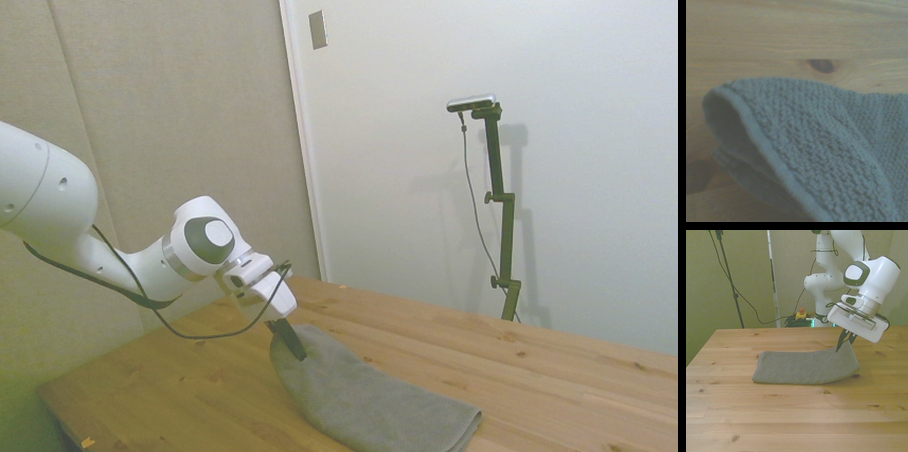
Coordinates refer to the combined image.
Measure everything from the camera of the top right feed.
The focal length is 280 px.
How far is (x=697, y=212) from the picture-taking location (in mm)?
183

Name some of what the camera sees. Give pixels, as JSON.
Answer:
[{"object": "hem", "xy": [773, 157]}]

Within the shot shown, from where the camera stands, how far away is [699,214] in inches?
7.21

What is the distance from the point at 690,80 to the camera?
204 mm

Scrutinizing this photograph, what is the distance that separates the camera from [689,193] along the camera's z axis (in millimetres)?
184

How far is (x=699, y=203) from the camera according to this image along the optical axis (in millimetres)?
185

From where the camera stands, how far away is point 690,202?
7.22 inches
